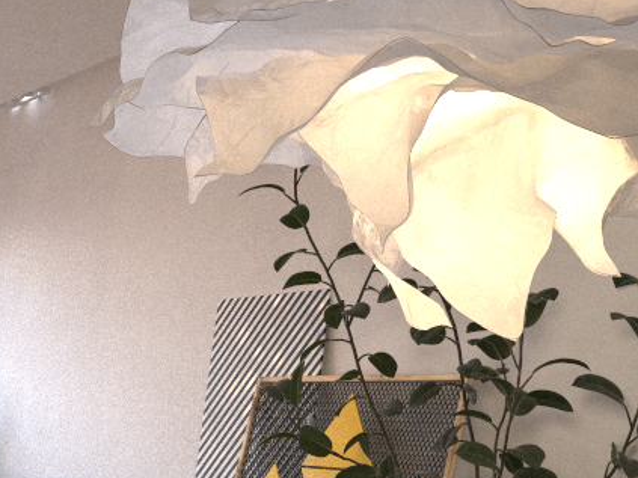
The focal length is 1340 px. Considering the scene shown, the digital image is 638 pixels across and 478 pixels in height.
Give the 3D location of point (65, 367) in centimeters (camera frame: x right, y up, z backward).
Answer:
(-162, -81, -846)

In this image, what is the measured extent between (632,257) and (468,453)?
101 cm

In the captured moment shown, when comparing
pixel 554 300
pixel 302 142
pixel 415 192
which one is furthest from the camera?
pixel 554 300

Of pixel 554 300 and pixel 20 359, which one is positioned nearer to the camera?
pixel 554 300

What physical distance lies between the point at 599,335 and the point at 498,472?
75cm

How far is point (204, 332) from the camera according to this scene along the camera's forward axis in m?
7.21

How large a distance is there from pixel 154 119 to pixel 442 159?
1.62 feet

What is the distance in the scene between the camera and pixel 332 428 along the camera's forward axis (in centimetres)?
604

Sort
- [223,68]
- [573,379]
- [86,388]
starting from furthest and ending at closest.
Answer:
[86,388] > [573,379] > [223,68]

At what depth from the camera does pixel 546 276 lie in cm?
530

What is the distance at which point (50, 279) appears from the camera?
28.7 feet

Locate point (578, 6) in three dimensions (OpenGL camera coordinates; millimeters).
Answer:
(302, 267, -1629)

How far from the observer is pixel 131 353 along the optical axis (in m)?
7.80

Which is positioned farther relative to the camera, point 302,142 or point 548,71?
point 302,142

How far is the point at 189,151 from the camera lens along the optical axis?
1970 mm

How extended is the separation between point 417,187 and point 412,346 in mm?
4192

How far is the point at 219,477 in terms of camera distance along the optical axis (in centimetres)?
675

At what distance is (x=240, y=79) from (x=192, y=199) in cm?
25

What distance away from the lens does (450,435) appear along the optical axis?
4.89 m

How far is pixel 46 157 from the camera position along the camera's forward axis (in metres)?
9.01

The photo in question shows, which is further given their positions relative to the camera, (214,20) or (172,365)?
(172,365)

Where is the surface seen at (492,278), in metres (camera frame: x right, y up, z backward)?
(0.22, -0.05, -1.76)

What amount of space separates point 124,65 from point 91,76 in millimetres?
6903
